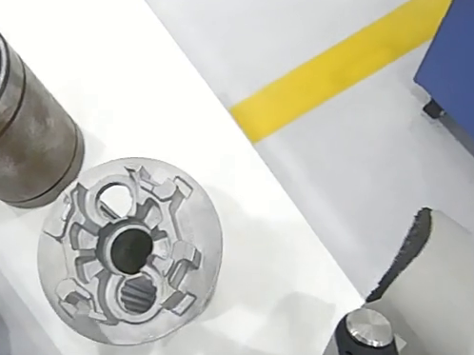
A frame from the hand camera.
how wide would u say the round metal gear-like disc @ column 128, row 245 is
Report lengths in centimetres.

5.4

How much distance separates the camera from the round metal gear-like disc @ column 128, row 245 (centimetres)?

14.8

